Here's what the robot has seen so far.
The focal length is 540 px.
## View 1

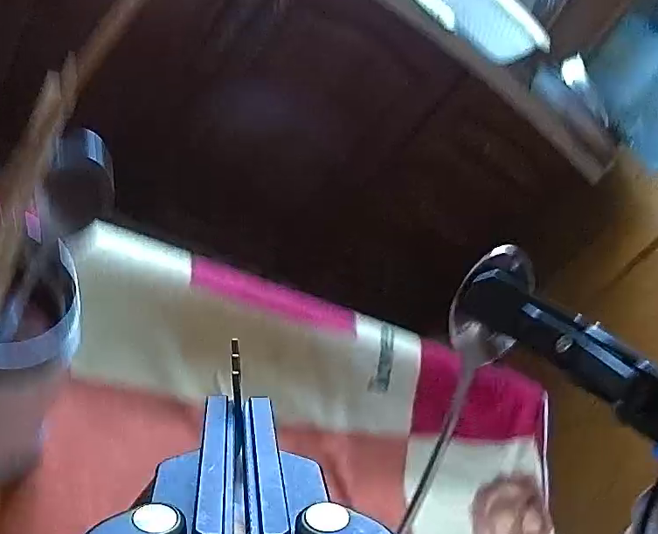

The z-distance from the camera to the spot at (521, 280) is 18.4cm.
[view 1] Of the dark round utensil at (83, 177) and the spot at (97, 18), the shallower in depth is the dark round utensil at (83, 177).
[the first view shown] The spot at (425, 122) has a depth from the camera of 107.6cm.
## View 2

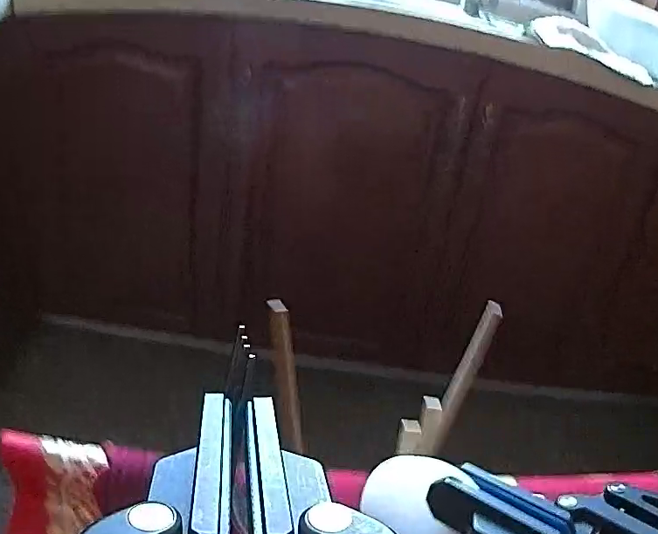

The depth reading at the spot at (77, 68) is 79.6cm.
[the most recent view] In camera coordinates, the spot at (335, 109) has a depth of 85.7cm.
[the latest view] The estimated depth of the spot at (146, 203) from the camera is 94.1cm.
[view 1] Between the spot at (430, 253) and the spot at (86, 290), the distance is 107.6cm.
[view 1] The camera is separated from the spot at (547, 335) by 16.8cm.
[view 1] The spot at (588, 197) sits 126.8cm from the camera.
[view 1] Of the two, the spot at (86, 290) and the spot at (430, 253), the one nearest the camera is the spot at (86, 290).
